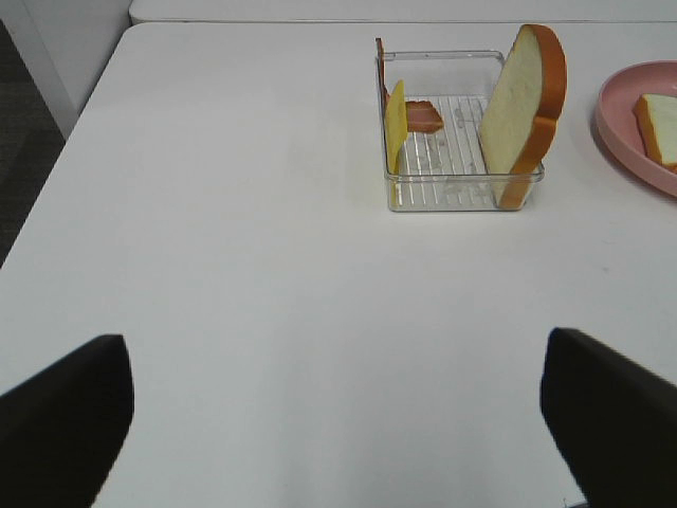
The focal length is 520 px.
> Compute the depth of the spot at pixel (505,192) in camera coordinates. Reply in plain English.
The distance between the lens and the spot at pixel (505,192) is 45.7 cm.
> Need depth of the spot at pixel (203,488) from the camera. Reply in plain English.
The camera is separated from the spot at pixel (203,488) by 32.6 cm.
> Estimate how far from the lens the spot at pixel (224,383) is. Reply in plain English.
The spot at pixel (224,383) sits 37.0 cm from the camera.
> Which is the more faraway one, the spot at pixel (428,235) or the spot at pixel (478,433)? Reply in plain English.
For the spot at pixel (428,235) versus the spot at pixel (478,433), the deeper object is the spot at pixel (428,235).
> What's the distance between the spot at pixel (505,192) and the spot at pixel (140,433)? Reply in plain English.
In the real scene, the spot at pixel (505,192) and the spot at pixel (140,433) are separated by 34.2 cm, point to point.
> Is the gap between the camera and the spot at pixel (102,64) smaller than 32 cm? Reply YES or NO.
NO.
